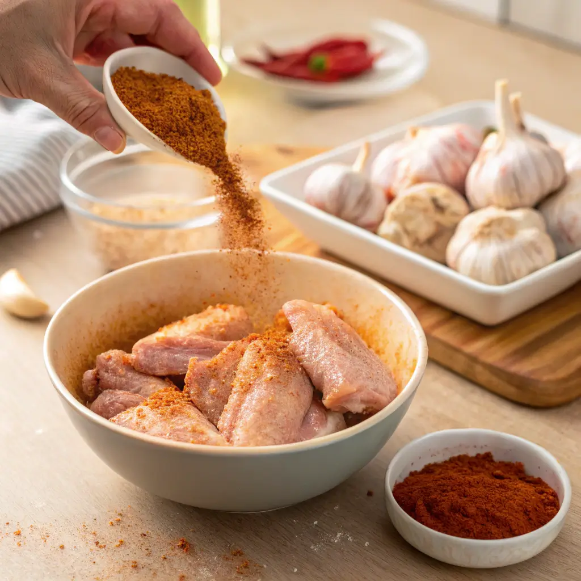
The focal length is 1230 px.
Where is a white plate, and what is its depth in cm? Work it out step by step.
Position in the image: (365, 87)
Endpoints: (222, 57), (428, 60)
Size in pixels = √((428 - 222)² + (60 - 57)²) = 206 px
True size ≈ 18.0 cm
Depth = focal length × true size / size in pixels = 1230 × 18.0 / 206 = 107.5 cm
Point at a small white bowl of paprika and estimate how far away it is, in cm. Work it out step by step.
Position in the image: (484, 500)
Endpoints: (385, 488), (568, 505)
Size in pixels = √((568 - 385)² + (505 - 488)²) = 184 px
True size ≈ 8.5 cm
Depth = focal length × true size / size in pixels = 1230 × 8.5 / 184 = 56.8 cm
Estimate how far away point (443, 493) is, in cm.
57.1
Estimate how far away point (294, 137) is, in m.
0.996
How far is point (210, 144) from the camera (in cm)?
65.6
